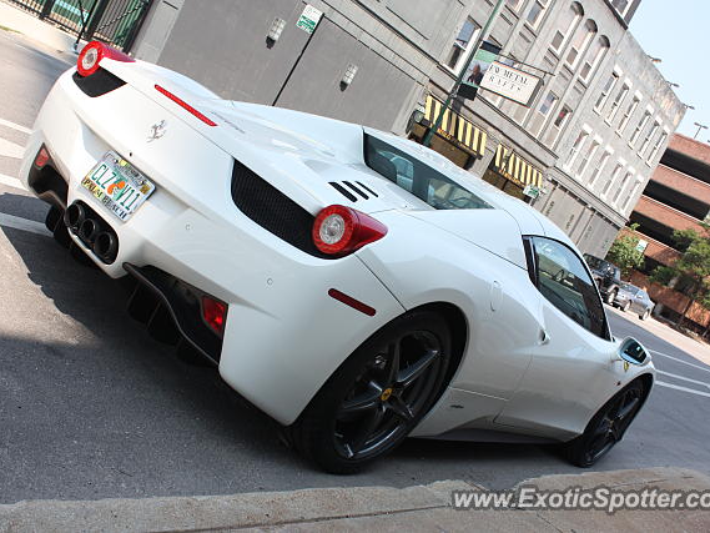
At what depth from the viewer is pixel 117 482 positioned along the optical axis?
2734mm

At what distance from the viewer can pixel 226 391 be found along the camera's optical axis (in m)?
3.73

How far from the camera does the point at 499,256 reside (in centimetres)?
398

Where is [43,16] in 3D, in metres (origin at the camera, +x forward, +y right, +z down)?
(19.74, -7.43, -5.94)

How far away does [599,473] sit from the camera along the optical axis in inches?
219

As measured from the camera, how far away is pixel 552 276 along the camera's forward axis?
14.8 feet

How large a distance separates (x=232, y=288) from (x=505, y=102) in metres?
31.5

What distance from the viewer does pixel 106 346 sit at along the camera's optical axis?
12.5ft

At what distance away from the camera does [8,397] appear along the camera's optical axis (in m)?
2.96

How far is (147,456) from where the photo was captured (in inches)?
119

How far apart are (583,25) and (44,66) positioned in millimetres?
27705

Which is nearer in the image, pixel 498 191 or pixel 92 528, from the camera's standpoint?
pixel 92 528

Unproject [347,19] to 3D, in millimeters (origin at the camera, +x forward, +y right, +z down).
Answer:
(24359, -220, -7256)

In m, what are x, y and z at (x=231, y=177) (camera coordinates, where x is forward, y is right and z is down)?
(3.30, -0.49, -0.35)

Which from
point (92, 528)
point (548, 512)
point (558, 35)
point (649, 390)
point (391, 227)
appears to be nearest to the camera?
point (92, 528)

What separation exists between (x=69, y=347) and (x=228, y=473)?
3.21 ft

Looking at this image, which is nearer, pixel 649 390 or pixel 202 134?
pixel 202 134

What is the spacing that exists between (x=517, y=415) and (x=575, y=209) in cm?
4063

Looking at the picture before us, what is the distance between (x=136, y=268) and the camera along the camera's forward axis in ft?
11.2

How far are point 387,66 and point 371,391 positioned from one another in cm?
2433

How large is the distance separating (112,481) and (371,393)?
118cm

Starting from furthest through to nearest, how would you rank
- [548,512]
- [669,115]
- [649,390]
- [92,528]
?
[669,115] > [649,390] > [548,512] > [92,528]

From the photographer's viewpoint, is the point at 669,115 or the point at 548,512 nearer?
the point at 548,512
